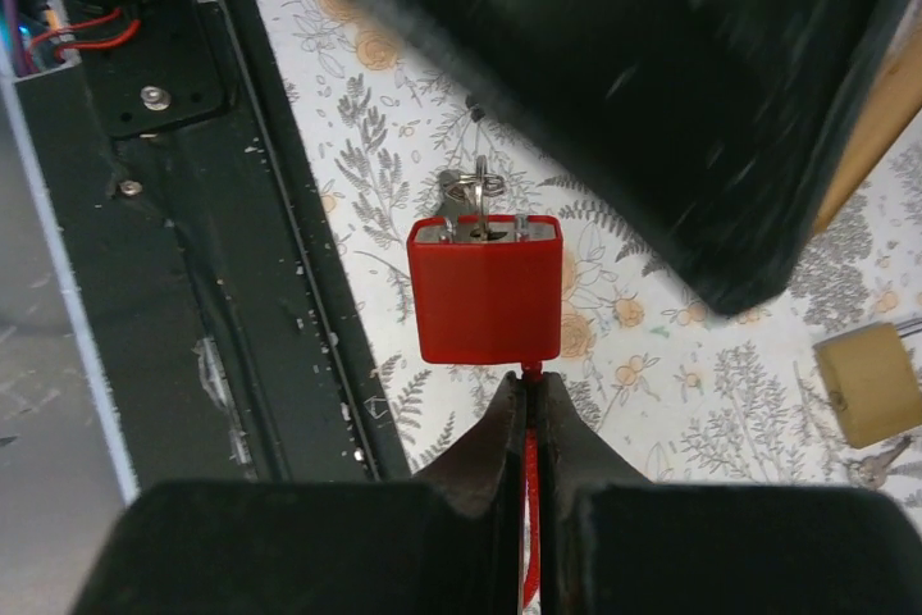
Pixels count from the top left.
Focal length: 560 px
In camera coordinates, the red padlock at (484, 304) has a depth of 121mm.
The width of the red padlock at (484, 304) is 32mm.
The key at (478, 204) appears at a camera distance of 124mm.
